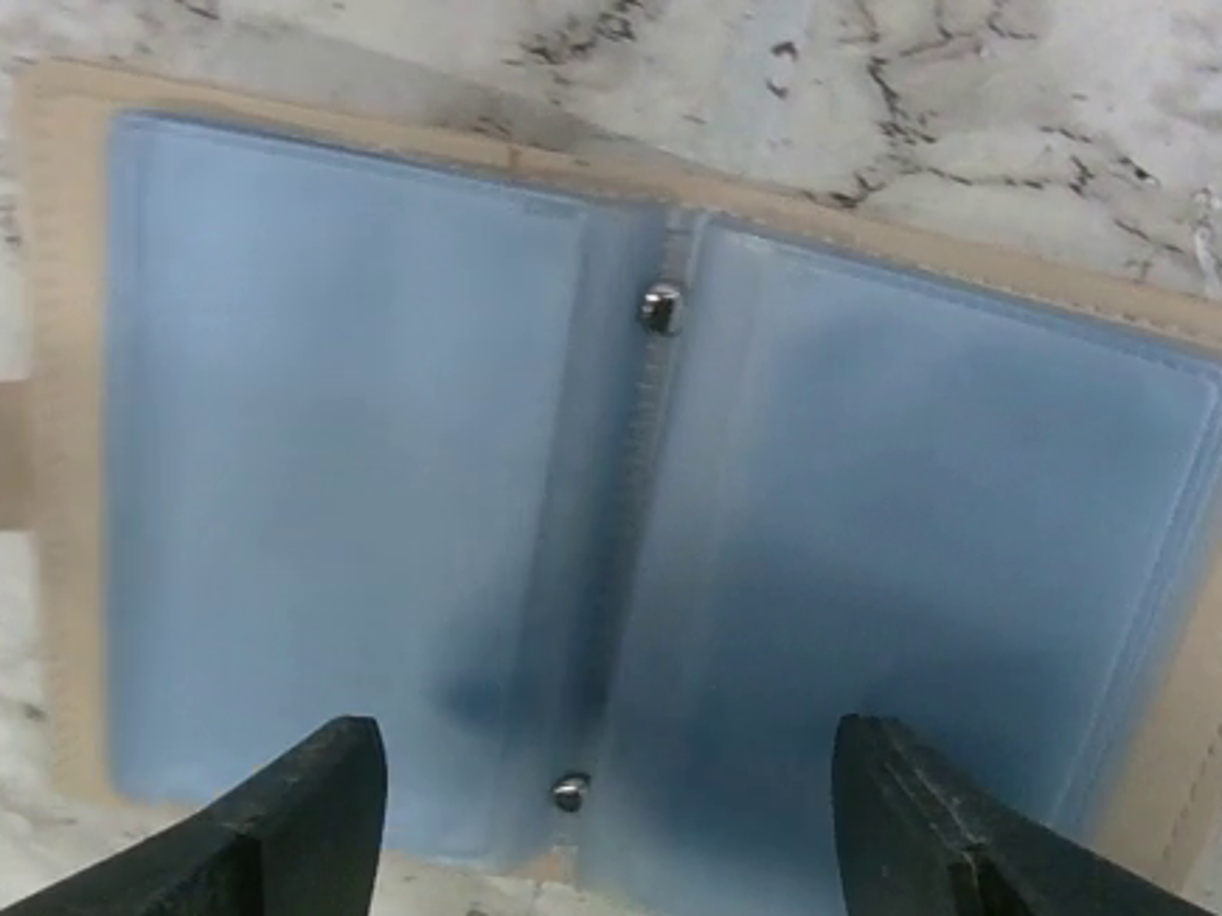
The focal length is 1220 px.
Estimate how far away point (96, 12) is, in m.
0.164
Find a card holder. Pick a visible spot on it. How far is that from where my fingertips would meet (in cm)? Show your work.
Where the fingertips would meet: at (610, 743), depth ≈ 14.9 cm
Card holder: at (602, 470), depth ≈ 15.3 cm
Forward = object depth - fingertip depth = 15.3 - 14.9 = 0.4 cm
Right of the fingertips ≈ -0.1 cm
Down from the fingertips ≈ -3.4 cm
Total distance = sqrt(forward^2 + right^2 + down^2) = sqrt(0.4^2 + (-0.1)^2 + (-3.4)^2) = 3.4 cm
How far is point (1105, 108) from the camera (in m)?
0.129
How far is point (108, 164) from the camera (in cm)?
14.4
